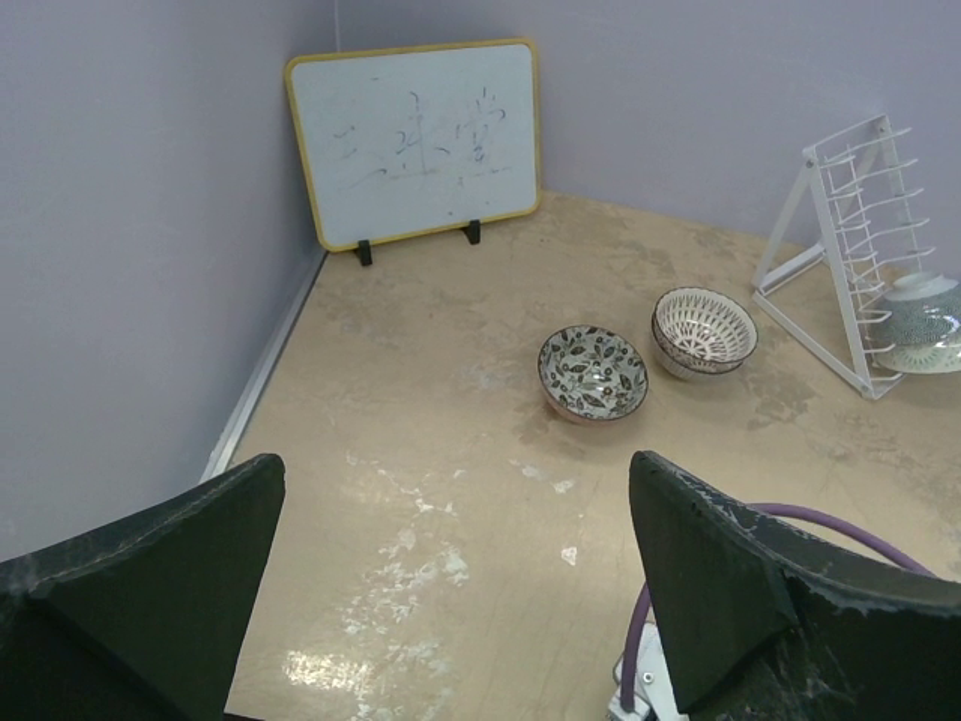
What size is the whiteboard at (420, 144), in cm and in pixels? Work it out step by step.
Real size ≈ 29.5 cm
Edges: (302, 155), (537, 135)
Size in the image = sqrt((537 - 302)^2 + (155 - 135)^2) = 236 px
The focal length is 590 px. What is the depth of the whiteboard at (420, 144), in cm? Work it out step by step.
Depth = focal length * real size / size in the image = 590 * 29.5 / 236 = 73.8 cm
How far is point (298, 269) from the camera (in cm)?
73.3
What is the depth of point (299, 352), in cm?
64.5
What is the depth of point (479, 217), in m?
0.767
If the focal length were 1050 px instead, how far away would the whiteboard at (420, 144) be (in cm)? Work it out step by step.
Depth = focal length * real size / size in the image = 1050 * 29.5 / 236 = 131.2 cm
